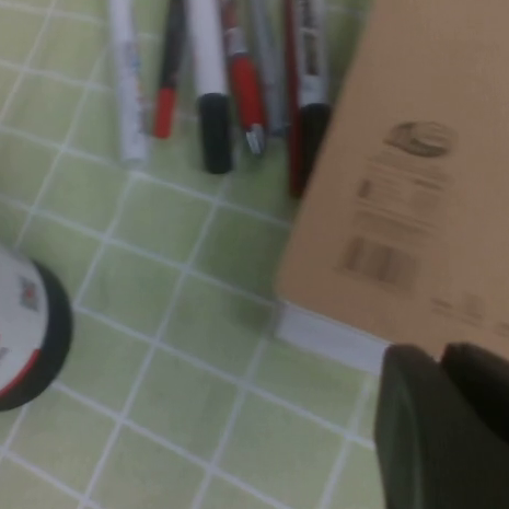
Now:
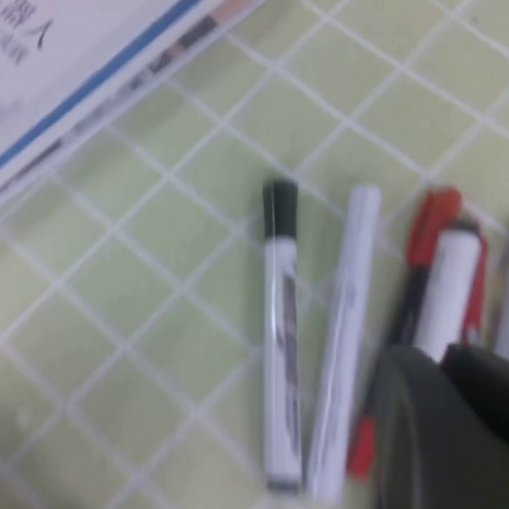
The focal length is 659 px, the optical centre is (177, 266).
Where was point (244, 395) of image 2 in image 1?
[94, 119]
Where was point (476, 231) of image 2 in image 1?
out of view
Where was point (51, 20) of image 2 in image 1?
out of view
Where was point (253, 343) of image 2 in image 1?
[90, 81]
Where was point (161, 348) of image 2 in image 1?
[24, 115]
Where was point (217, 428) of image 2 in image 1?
[81, 150]
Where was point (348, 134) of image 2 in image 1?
out of view
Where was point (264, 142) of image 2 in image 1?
out of view
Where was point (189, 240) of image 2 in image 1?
[24, 33]
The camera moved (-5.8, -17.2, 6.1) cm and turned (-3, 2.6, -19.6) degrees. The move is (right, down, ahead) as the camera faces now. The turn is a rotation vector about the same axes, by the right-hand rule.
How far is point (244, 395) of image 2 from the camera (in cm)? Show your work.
Same point in image 1: (94, 119)
Lens distortion: small
Without the rotation = (94, 119) rotated by (3, -2.6, 19.6) degrees = (124, 57)
Disparity in y = 57 − 395 = -338 px
Pixels from centre = 57 − 266 = -209 px
Depth = (focal length × move down − pixels from centre × move ahead) / disparity = (659 × (-17.2) − (-209) × 6.1) / (-338) = (-11334.8 − (-1274.9)) / (-338) = -10059.9 / (-338) = 29.8 cm
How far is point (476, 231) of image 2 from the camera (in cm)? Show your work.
Same point in image 1: out of view, so can't triangulate
Depth ≈ 28.5 cm
